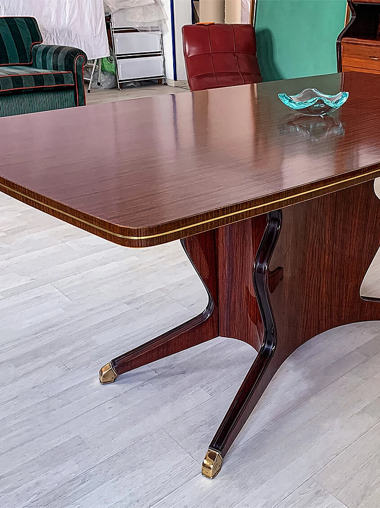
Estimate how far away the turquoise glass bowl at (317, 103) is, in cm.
155.1
